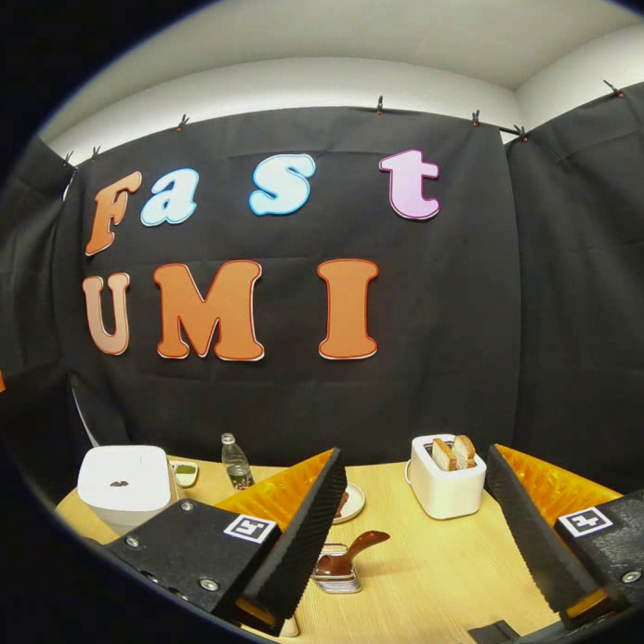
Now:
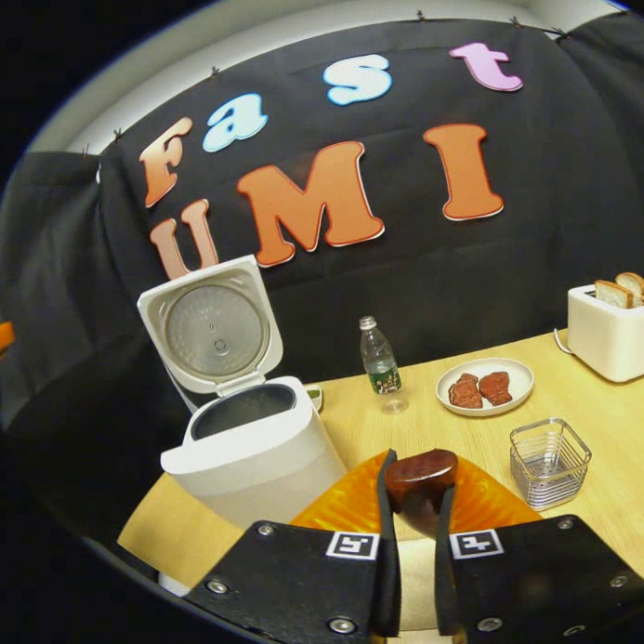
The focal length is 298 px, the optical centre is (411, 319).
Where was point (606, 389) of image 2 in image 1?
[426, 521]
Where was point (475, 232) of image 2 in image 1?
[344, 371]
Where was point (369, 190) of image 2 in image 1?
[256, 316]
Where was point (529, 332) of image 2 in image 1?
[386, 457]
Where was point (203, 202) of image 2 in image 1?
[126, 276]
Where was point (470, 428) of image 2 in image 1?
hidden
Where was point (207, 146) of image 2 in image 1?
[144, 217]
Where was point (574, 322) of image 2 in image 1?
[413, 464]
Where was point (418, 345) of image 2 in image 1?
[281, 453]
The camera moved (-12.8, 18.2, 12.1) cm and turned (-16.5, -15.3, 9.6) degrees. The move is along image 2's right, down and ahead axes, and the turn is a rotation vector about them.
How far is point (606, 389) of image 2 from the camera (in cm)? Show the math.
Same point in image 1: (426, 521)
Lens distortion: too large to triangulate
Depth by eye ≈ 47.3 cm
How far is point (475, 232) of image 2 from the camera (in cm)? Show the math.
Same point in image 1: (344, 371)
Lens distortion: too large to triangulate
Depth by eye ≈ 74.3 cm
